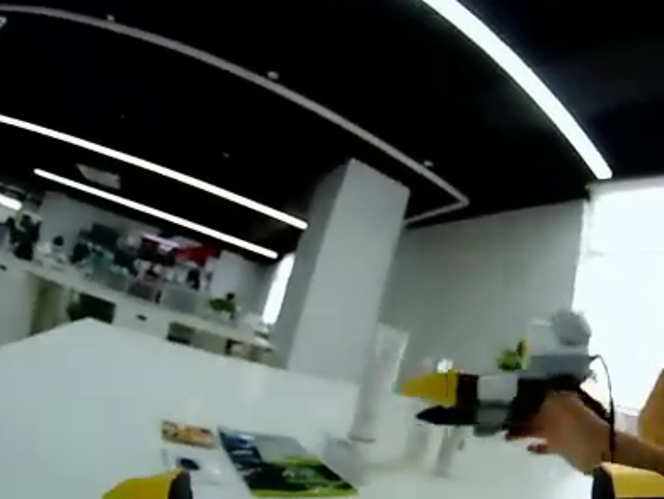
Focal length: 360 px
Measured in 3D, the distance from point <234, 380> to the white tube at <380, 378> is 0.44 metres.
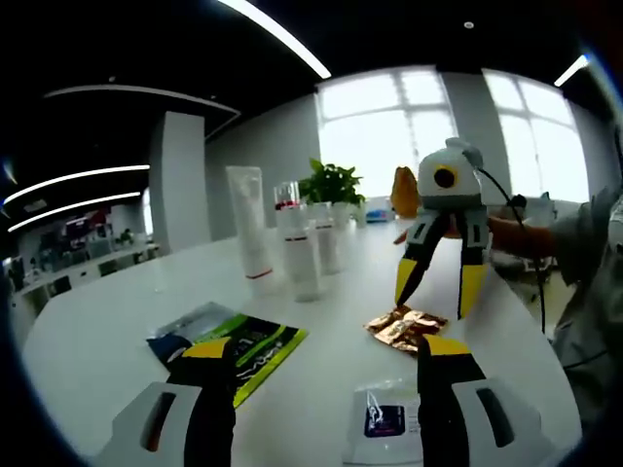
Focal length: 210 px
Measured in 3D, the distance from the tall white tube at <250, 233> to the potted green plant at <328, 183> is 0.82 metres.
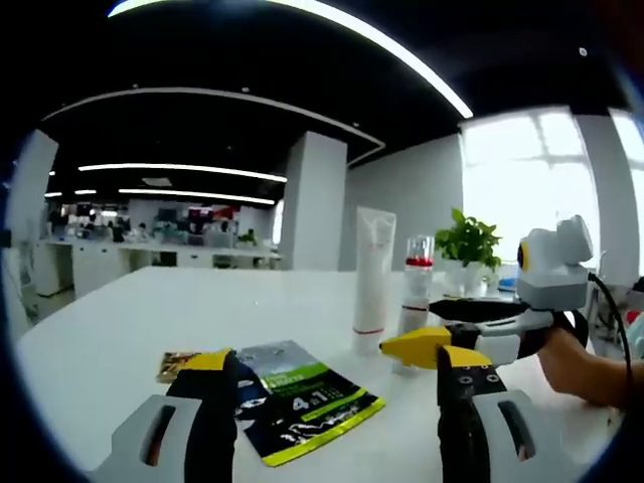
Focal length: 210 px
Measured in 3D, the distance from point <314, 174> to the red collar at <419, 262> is 2.81 metres.
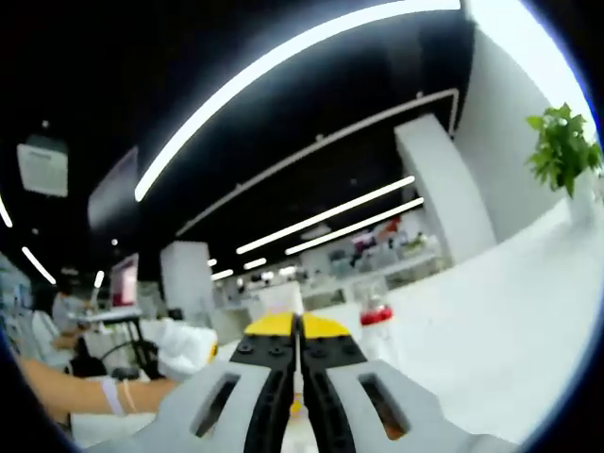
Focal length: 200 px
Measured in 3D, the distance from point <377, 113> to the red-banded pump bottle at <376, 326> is 2.90 metres.
